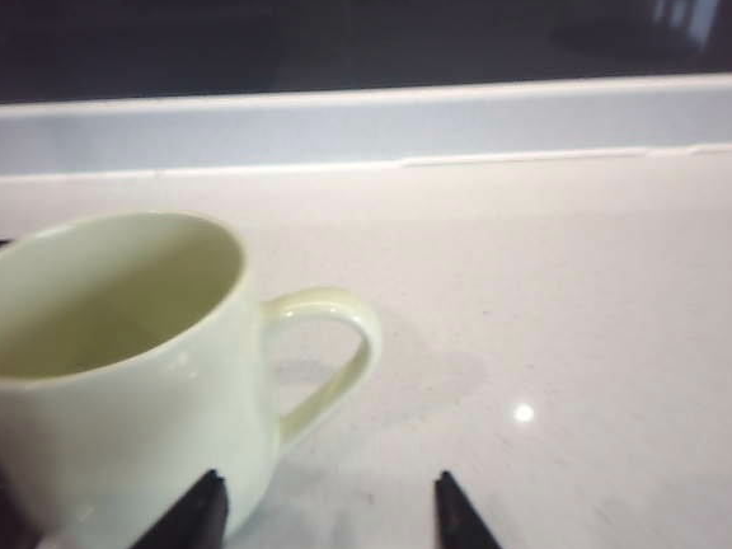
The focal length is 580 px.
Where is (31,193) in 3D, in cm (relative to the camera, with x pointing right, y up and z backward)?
(-25.3, 6.1, -44.9)

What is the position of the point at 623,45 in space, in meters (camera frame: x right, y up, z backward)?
(0.193, 0.172, -0.428)

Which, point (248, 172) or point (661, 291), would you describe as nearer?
point (661, 291)

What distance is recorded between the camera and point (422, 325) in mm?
290

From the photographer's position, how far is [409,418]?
239mm

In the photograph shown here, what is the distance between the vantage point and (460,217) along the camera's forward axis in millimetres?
383

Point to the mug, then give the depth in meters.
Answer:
(116, 374), 0.131 meters

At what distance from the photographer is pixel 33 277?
187mm

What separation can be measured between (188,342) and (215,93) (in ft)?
1.182

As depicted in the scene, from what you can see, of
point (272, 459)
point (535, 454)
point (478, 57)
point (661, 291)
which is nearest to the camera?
point (272, 459)

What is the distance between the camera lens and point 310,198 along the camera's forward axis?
418 mm

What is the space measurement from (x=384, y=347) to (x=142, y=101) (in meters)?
0.302

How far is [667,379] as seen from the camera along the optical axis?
0.814ft

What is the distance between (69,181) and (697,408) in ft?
1.489

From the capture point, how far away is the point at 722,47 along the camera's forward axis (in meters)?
0.426

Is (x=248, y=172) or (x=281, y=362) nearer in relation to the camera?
(x=281, y=362)

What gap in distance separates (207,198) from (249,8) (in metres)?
0.141

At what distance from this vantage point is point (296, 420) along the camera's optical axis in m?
0.212
